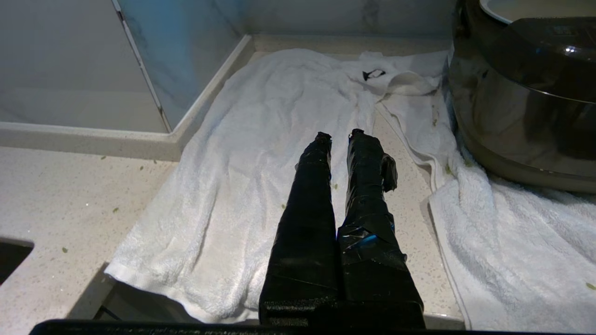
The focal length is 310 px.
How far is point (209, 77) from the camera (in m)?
0.585
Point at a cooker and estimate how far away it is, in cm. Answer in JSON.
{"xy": [521, 93], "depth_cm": 31.0}
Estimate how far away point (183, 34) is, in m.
0.479
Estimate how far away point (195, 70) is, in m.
0.529
